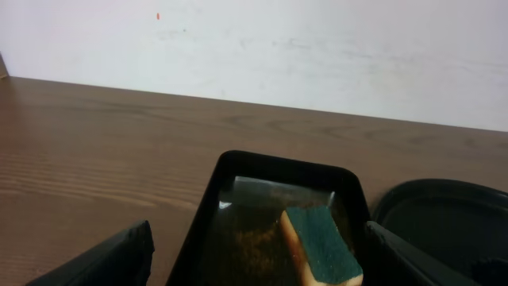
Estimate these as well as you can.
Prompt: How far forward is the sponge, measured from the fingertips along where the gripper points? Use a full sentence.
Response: In the gripper's forward direction, the gap from the tips to the sponge measures 93 mm.

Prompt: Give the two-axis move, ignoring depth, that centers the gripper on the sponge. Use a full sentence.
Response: To face the sponge head-on, the hand should translate 67 mm right and 133 mm down.

